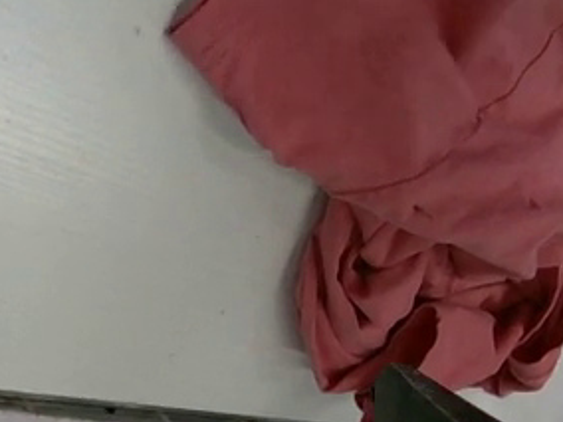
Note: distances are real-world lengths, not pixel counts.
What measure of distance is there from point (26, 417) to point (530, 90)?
0.313m

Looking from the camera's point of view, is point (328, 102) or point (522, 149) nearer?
point (328, 102)

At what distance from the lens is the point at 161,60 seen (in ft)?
1.129

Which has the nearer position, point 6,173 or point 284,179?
point 6,173

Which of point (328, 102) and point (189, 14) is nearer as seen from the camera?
point (189, 14)

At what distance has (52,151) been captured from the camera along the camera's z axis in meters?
0.333

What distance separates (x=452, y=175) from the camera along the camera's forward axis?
0.388 m

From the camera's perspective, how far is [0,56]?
0.987 feet

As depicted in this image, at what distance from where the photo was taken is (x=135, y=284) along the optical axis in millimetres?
395

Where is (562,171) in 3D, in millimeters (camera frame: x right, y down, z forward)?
(151, -20, 448)

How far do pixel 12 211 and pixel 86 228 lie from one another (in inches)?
1.52

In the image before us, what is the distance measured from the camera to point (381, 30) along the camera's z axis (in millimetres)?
357

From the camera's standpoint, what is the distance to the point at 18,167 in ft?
1.070

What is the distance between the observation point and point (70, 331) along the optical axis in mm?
385

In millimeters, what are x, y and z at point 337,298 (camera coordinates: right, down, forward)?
(30, 49, 437)

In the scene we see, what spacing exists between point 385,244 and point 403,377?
295 millimetres

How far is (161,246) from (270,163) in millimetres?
71

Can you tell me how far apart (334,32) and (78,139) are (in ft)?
0.393

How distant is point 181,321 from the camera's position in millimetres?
427

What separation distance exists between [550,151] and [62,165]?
0.256m

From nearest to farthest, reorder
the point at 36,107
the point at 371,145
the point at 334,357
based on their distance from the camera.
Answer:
the point at 36,107 → the point at 371,145 → the point at 334,357

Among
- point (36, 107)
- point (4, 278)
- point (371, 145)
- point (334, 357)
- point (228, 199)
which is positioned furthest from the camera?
point (334, 357)

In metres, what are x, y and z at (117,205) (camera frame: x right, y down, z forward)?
(-0.078, -0.003, 0.366)
